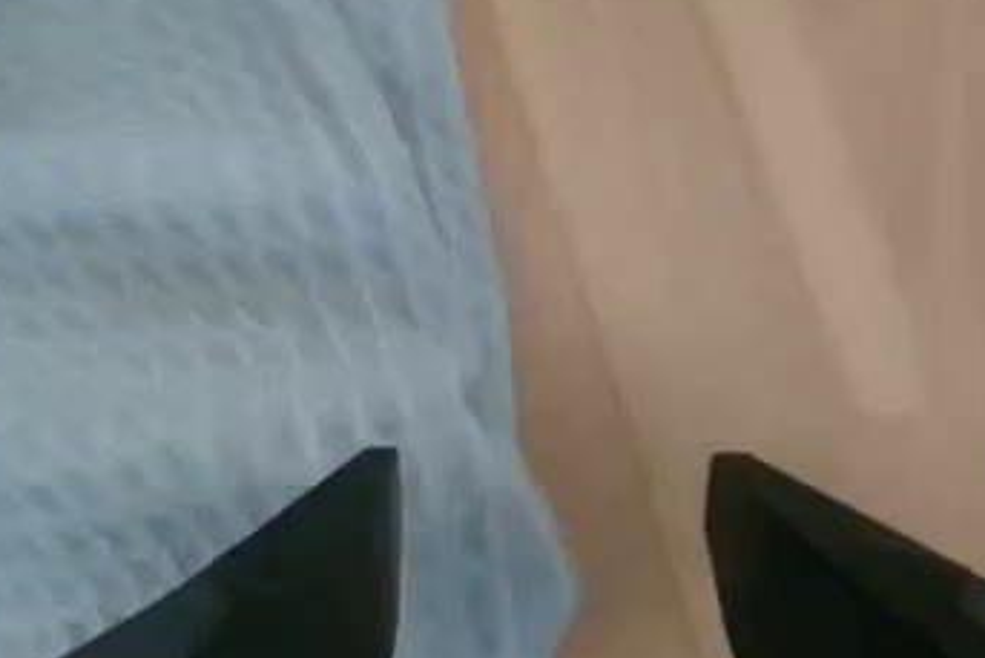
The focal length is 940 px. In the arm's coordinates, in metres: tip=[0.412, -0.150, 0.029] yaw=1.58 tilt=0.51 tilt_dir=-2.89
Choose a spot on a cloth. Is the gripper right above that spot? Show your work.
Cloth: at (21, 271)
Where the gripper would land: (563, 514)
Error right in the image ≈ -0.082 m
Error up in the image ≈ 0.036 m
Image right, in the arm's axes = (cos(yaw), sin(yaw)) = (cos(1.58), sin(1.58)) = (-0.009, 1.000)
Image up, in the arm's axes = (-sin(yaw), cos(yaw)) = (-1.000, -0.009)
Move = error right × image right + error up × image up = -0.082 × (-0.009, 1.000) + 0.036 × (-1.000, -0.009) = (-0.035, -0.082) m
Goal = tip + move = (0.412, -0.150) + (-0.035, -0.082) = (0.377, -0.232) m
Distance to move = √((-0.035)² + (-0.082)²) = 0.089 m
Lined up (within 0.02 m)? 0.089 ≥ 0.02, so no
